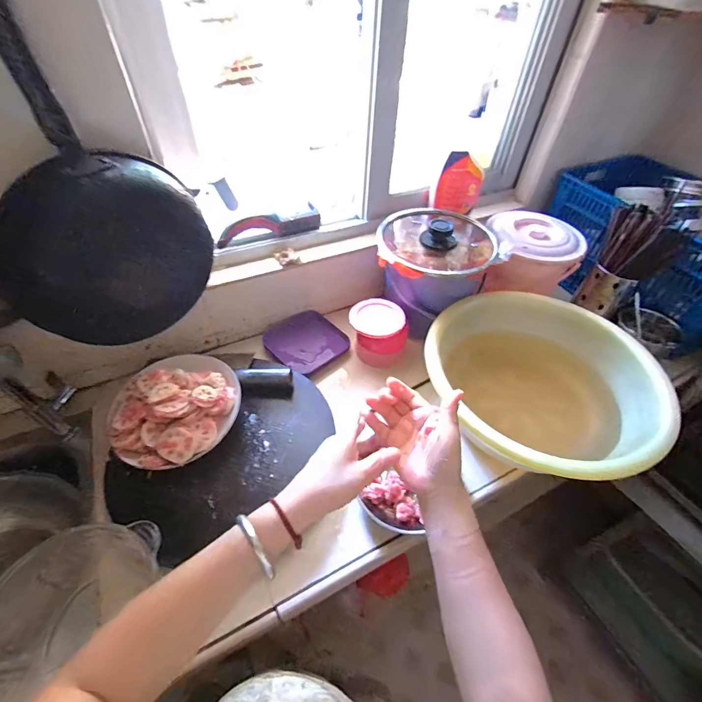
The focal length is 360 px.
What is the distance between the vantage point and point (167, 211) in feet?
1.61

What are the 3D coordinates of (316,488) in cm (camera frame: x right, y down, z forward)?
(-3.2, 13.0, 34.2)

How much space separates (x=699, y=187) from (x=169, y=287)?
3.079 ft

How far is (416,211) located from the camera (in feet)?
2.44

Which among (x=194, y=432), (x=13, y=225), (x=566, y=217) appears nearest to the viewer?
(x=13, y=225)

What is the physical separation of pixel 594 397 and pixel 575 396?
0.03 metres

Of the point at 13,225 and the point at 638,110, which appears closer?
the point at 13,225

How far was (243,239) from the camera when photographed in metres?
0.71

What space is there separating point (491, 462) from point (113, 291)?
2.081 ft

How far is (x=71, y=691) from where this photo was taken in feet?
0.81

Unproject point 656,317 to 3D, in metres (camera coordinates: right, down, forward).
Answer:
(0.615, -0.068, 0.727)

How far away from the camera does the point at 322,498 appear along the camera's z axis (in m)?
0.34

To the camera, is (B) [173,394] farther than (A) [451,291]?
No

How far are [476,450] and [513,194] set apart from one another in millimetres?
660

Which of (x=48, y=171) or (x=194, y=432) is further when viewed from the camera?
(x=194, y=432)

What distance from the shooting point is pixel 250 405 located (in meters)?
0.61

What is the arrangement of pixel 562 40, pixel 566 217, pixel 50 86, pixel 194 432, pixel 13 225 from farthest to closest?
pixel 566 217 > pixel 562 40 > pixel 194 432 > pixel 13 225 > pixel 50 86

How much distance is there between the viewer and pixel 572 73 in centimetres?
72.0

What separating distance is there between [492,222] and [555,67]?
0.31 metres

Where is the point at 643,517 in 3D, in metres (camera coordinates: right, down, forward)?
(0.731, 0.415, 0.901)

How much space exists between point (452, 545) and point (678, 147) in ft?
3.75

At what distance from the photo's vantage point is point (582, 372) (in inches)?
25.44

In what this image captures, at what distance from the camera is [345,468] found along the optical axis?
356 mm
